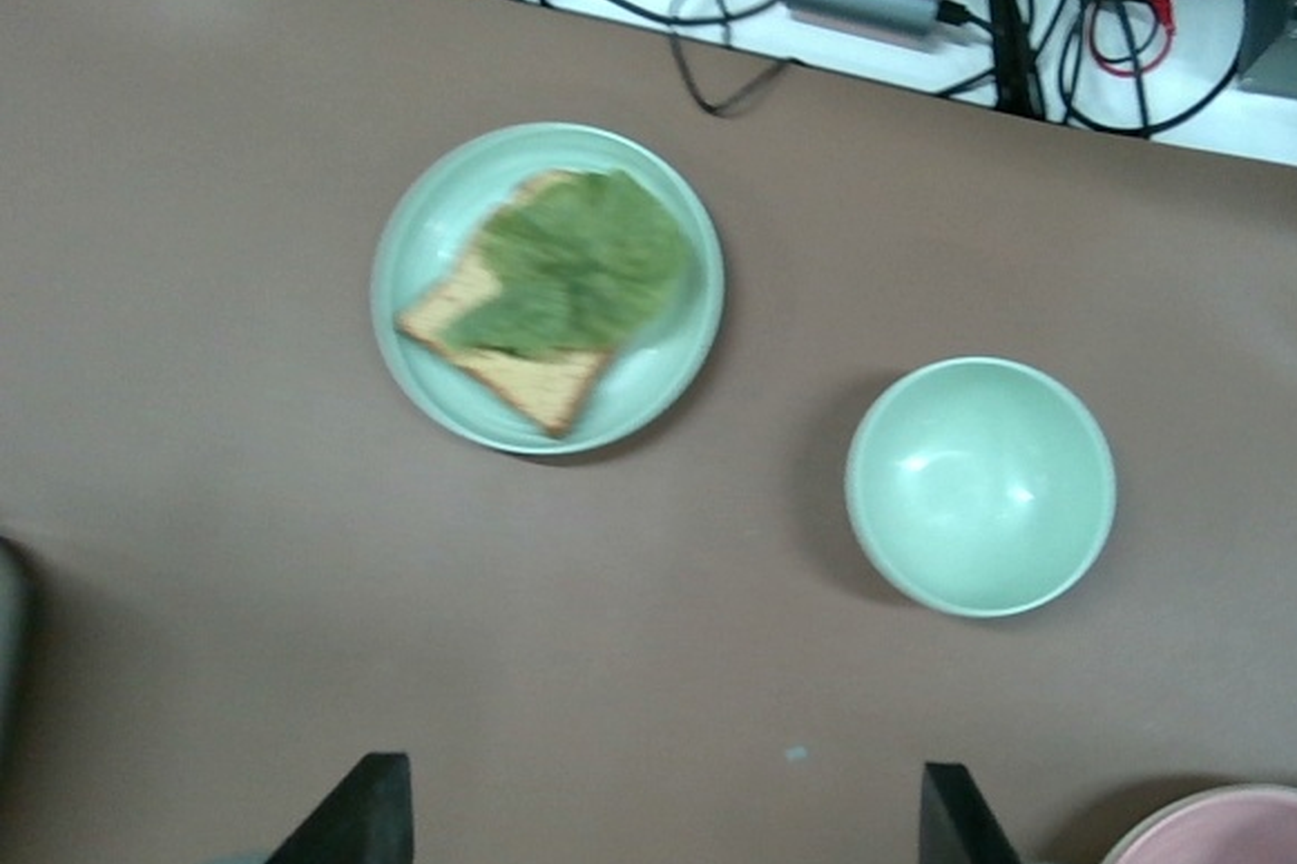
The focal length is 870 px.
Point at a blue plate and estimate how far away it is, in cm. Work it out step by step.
Pixel: (454, 197)
Edges: (371, 288), (722, 288)
Apparent span = 722 - 371 = 351 px
Actual span ≈ 20.1 cm
Depth = focal length * actual span / apparent span = 870 * 20.1 / 351 = 49.8 cm
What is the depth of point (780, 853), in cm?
47.1
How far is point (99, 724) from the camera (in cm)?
49.5
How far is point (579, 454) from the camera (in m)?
0.506
